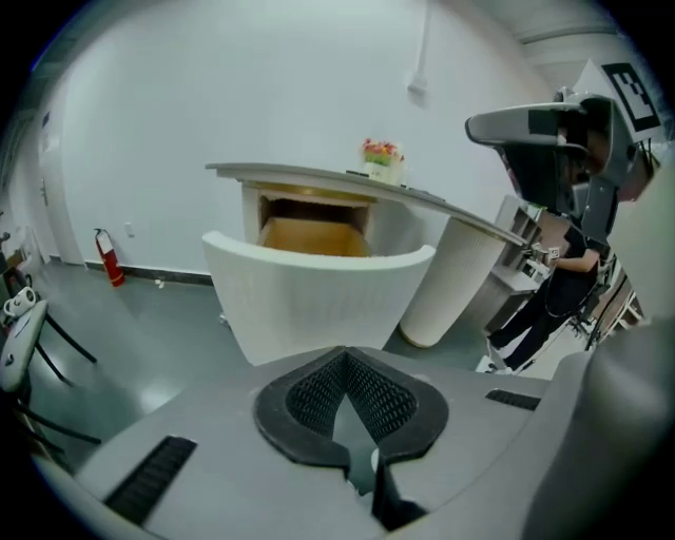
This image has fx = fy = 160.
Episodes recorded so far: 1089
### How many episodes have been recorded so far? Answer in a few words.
1089 episodes

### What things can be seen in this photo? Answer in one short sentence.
A white desk with a drawer, a pot of flowers, a fire extinguisher, a chair, a person and parts of a robot are in view.

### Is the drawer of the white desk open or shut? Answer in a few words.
It is open.

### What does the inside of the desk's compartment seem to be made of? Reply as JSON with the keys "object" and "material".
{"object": "inside of the desk's compartment", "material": "wood"}

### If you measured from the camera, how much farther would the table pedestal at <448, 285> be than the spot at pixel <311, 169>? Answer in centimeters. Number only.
45.9

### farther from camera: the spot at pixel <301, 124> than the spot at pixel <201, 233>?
nope

